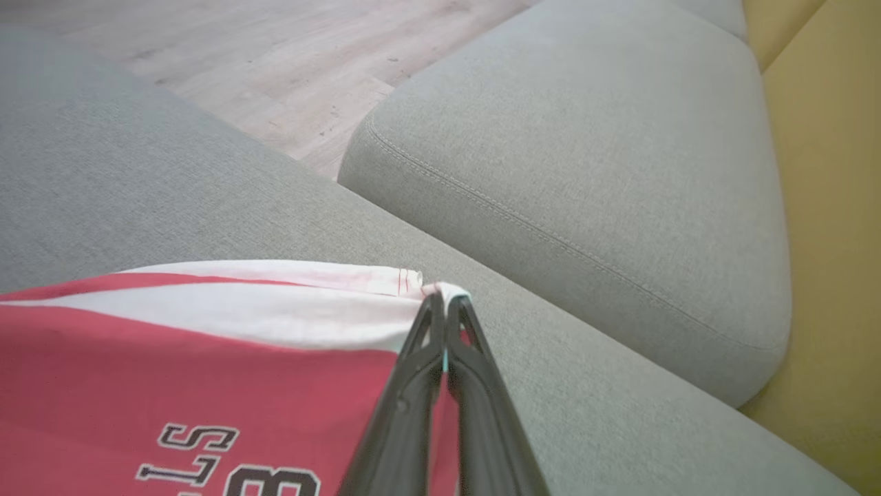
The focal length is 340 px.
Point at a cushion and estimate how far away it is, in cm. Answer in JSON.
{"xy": [570, 150], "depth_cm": 38.4}
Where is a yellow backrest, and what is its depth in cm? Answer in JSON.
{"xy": [815, 407], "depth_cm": 31.7}
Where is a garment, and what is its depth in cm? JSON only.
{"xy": [194, 373], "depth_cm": 15.8}
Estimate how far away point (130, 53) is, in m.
0.931
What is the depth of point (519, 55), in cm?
50.0
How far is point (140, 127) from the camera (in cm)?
27.5
